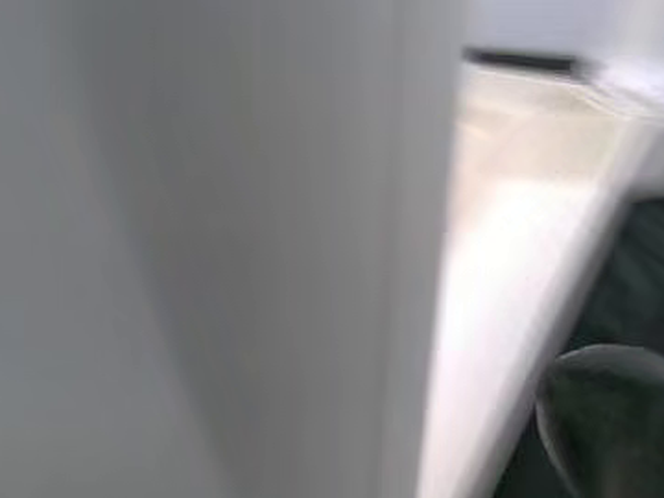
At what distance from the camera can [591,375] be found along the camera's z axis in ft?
0.300

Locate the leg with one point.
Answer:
(150, 301)

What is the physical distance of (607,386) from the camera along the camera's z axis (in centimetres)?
8.8

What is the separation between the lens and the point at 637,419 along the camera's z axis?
0.268 feet

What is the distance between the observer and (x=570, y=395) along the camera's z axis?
9.0cm

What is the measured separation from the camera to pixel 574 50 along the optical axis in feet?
1.558

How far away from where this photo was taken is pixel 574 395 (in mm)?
90
